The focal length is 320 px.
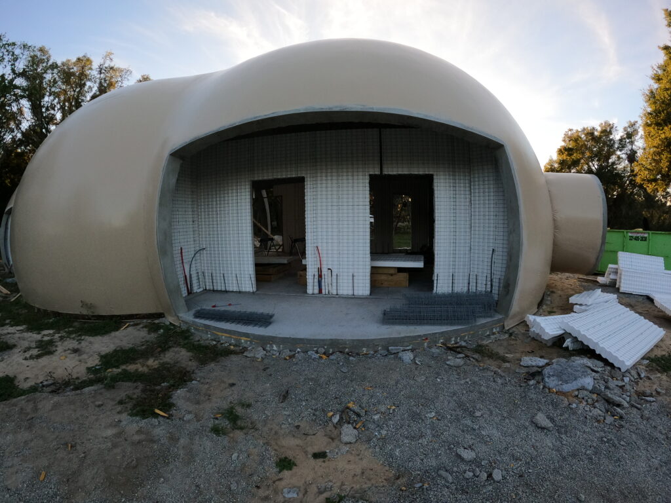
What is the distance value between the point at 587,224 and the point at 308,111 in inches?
210

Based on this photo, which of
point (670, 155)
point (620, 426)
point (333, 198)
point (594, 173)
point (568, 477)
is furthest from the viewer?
point (594, 173)

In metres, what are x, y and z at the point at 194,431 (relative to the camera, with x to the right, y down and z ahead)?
(-1.32, 1.69, 3.03)

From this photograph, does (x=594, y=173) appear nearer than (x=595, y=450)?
No

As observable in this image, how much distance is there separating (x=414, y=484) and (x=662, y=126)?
21.1m

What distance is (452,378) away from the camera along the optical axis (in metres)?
3.86

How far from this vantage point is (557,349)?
4.66 meters

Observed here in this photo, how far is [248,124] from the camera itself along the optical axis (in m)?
4.86

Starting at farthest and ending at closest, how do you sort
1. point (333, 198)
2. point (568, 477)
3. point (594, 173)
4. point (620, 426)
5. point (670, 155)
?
point (594, 173) > point (670, 155) > point (333, 198) > point (620, 426) > point (568, 477)

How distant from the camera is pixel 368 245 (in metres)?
6.55

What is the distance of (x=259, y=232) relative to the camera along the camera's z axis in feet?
52.6

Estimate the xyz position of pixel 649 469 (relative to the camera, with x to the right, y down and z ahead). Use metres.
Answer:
(2.43, 1.69, 2.50)

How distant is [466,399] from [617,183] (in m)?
25.8

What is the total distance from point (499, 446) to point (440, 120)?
4020 millimetres

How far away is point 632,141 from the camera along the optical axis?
21.7 metres

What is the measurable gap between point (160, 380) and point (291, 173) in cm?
432

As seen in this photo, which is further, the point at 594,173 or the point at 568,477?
the point at 594,173

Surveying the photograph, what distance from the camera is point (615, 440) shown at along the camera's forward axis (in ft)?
9.27

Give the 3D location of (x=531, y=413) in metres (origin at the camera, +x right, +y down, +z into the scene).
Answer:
(1.94, 1.61, 3.21)

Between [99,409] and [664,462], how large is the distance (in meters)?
5.16

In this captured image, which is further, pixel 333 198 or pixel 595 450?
pixel 333 198

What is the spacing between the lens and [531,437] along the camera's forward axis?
2.88 m

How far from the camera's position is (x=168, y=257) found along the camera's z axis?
5453 mm
